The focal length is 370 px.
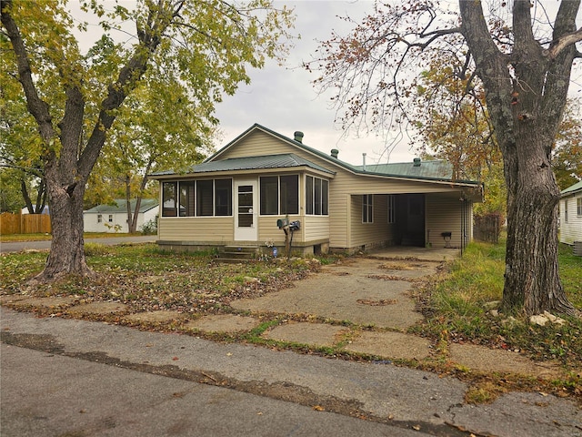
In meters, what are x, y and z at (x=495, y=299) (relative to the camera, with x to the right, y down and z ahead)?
(3.09, 1.23, 5.58)

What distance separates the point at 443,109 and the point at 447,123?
47 cm

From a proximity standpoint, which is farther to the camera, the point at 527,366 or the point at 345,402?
the point at 527,366

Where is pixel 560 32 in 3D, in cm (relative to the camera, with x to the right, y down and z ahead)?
(369, -255, 505)

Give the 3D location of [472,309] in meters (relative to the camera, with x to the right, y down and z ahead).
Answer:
(2.58, 1.29, 5.25)

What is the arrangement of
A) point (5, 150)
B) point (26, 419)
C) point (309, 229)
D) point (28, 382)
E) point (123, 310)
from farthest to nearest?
1. point (5, 150)
2. point (309, 229)
3. point (123, 310)
4. point (28, 382)
5. point (26, 419)

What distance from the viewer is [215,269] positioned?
1004cm

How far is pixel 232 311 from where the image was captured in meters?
5.84

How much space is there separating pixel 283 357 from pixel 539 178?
12.9 ft

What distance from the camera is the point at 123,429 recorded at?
2533 mm

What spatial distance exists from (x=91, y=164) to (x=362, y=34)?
6.74 m

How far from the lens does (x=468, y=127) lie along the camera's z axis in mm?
10195

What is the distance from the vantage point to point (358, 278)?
29.9 feet

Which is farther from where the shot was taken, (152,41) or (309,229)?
(309,229)

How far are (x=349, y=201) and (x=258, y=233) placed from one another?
12.6 feet

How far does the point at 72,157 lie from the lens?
840 centimetres

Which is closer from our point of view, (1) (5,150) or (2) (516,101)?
(2) (516,101)

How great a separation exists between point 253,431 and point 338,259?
10.6 meters

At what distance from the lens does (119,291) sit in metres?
7.24

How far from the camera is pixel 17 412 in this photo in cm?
275

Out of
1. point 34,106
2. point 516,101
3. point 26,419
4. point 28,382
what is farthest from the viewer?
point 34,106

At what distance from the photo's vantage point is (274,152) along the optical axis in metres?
15.3

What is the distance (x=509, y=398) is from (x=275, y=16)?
381 inches
